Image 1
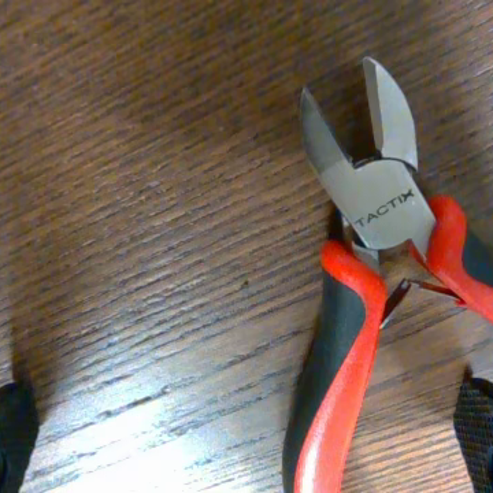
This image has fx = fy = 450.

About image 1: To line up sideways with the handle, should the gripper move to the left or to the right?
right
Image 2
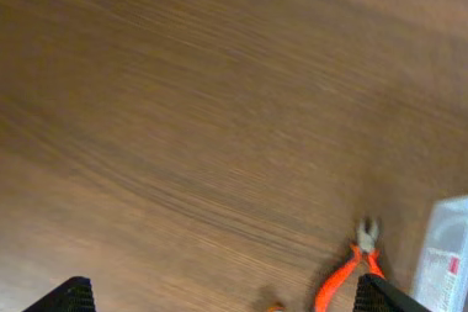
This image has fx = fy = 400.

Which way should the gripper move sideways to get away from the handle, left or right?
left
